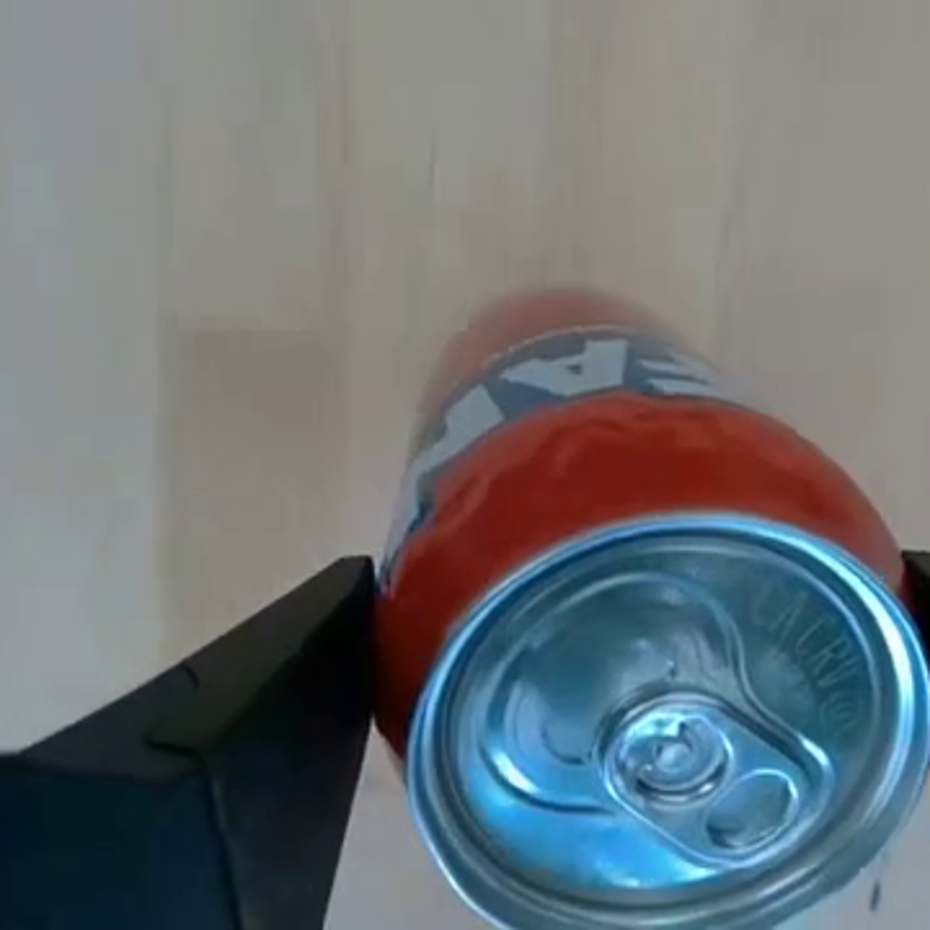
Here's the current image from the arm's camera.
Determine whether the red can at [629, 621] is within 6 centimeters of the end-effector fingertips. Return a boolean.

True

